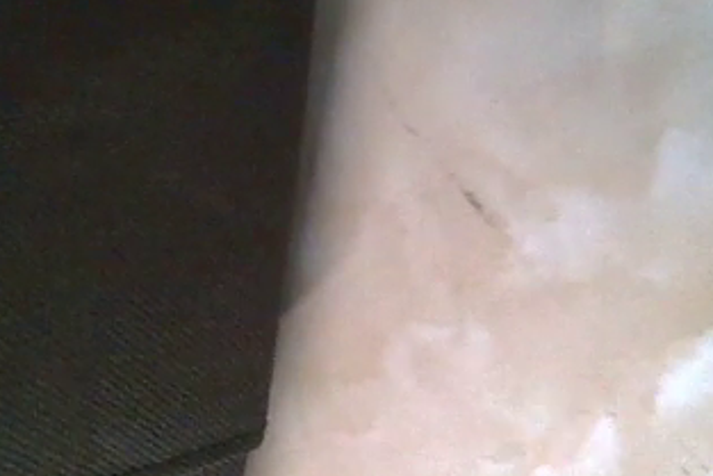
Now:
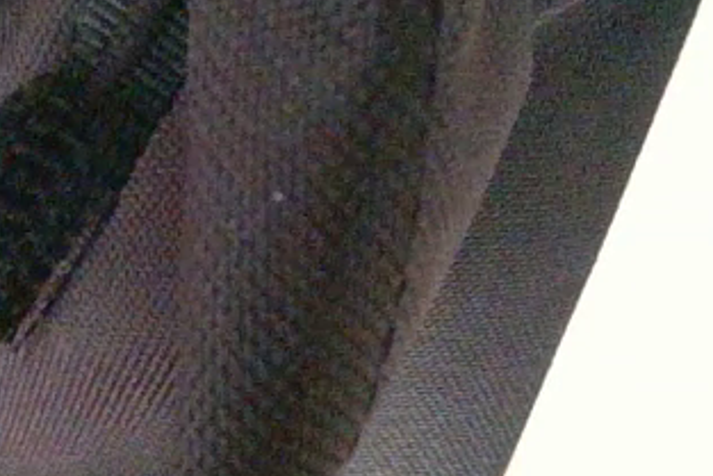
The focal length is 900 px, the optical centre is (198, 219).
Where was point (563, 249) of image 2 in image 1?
[214, 306]
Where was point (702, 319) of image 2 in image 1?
[403, 378]
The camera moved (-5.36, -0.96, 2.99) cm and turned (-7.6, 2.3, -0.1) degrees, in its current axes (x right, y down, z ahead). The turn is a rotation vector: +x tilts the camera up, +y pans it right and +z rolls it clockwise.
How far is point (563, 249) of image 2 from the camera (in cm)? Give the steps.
Match in image 1: (214, 306)
Lens distortion: small
Corrected for the turn = (214, 306) rotated by (7.6, -2.3, 0.1) degrees = (178, 186)
Parallax in x = 178 - 563 = -385 px
Pixels from centre = 178 - 198 = -20 px
Depth = (focal length * move right - pixels from centre * move ahead) / parallax = (900 * (-5.36) - (-20) * 2.99) / (-385) = (-4824 - (-59.8)) / (-385) = -4764.2 / (-385) = 12.4 cm
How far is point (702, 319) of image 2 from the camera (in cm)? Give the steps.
Match in image 1: (403, 378)
Lens distortion: small
Corrected for the turn = (403, 378) rotated by (7.6, -2.3, 0.1) degrees = (362, 257)
Parallax in x = 362 - 702 = -340 px
Pixels from centre = 362 - 198 = 164 px
Depth = (focal length * move right - pixels from centre * move ahead) / parallax = (900 * (-5.36) - 164 * 2.99) / (-340) = (-4824 - 490.36) / (-340) = -5314.36 / (-340) = 15.6 cm
